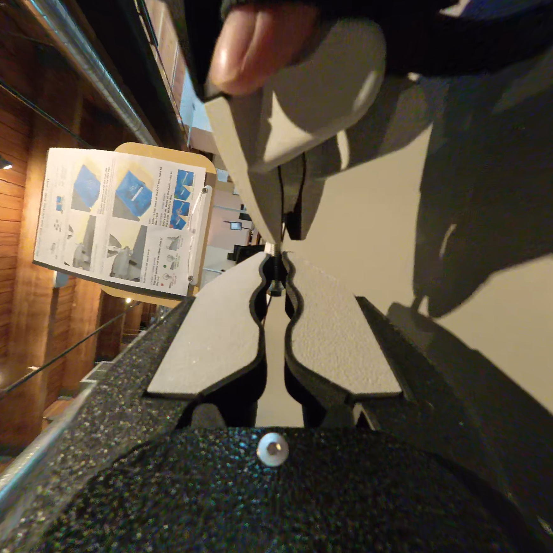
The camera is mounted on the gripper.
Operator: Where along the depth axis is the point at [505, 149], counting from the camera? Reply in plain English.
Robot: Estimated at 0.10 meters.
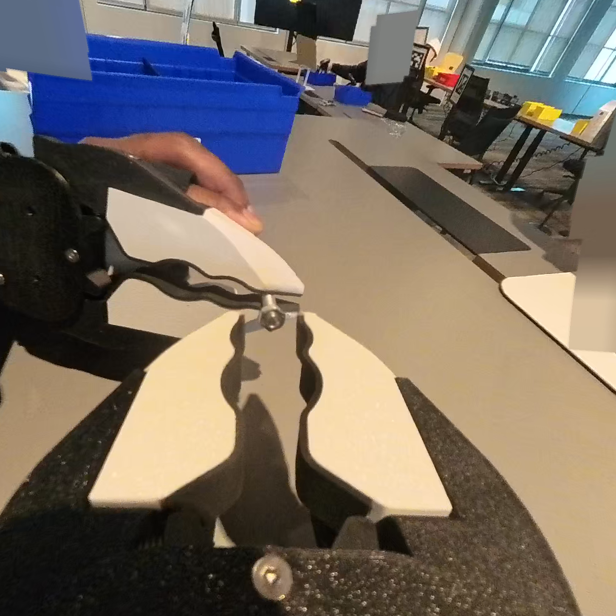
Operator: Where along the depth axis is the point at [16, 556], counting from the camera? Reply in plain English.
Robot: Estimated at 0.05 meters.
